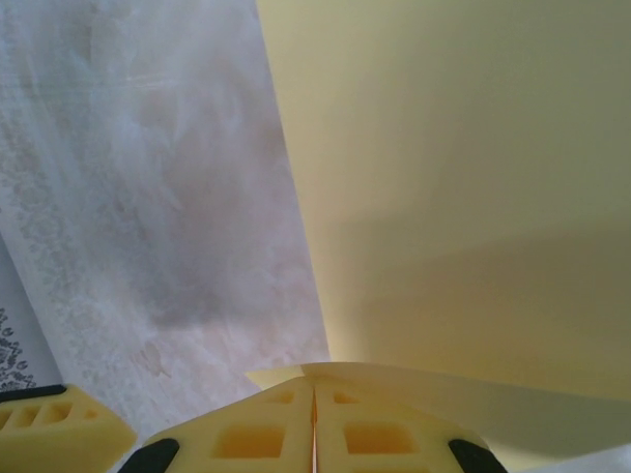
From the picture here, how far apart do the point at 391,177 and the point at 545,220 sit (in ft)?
0.11

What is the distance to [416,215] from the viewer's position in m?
0.09

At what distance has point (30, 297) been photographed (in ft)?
1.90

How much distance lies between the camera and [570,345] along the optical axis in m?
0.08

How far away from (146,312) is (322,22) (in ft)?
0.65

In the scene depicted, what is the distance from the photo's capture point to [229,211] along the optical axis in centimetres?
14.7

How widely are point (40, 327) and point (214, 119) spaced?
61.7 centimetres

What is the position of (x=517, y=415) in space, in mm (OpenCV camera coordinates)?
(44, 39, 88)

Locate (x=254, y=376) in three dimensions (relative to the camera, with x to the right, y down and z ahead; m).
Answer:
(-0.025, 0.058, 0.169)

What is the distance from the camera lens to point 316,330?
0.13 m

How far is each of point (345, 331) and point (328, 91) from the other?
67 mm

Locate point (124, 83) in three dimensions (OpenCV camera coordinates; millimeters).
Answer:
(-82, -66, 176)

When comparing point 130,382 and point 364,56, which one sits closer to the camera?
point 364,56

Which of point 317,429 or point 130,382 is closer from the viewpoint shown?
point 317,429

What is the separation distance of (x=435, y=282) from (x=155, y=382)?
231mm

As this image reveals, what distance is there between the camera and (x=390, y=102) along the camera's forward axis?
3.50 inches

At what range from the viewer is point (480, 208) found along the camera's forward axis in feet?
0.27

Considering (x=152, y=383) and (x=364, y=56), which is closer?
(x=364, y=56)

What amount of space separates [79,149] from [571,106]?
0.25 meters

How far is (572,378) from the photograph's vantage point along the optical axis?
3.07 inches

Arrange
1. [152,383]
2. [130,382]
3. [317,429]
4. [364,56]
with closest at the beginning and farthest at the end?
1. [317,429]
2. [364,56]
3. [152,383]
4. [130,382]

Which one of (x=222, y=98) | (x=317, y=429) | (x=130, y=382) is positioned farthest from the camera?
(x=130, y=382)

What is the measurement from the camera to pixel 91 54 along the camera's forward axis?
0.628ft
